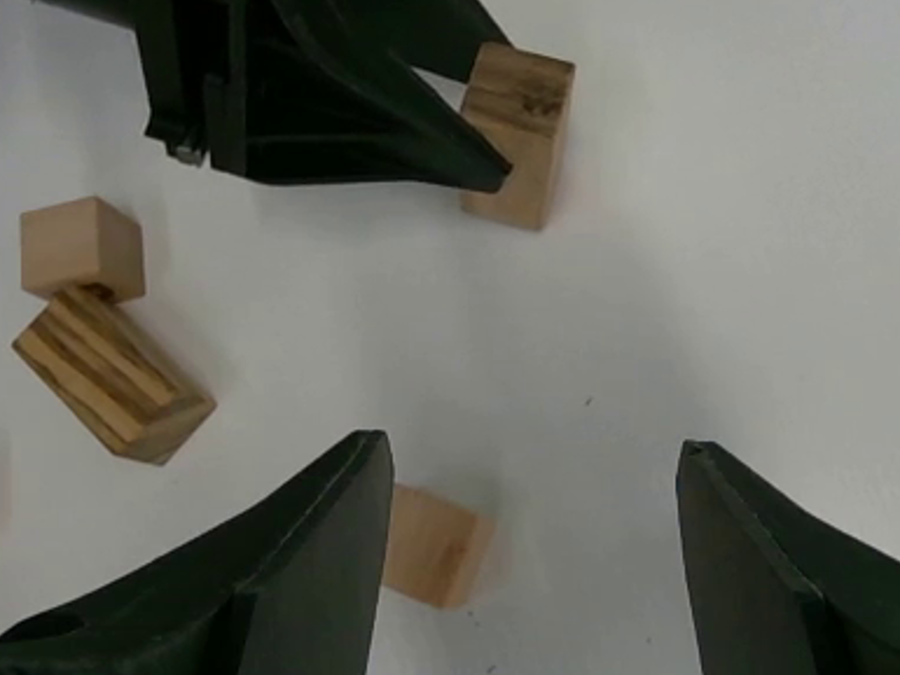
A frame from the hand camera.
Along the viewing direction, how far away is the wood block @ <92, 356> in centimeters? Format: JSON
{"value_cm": 30.4}
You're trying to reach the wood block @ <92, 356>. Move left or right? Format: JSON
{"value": "left"}
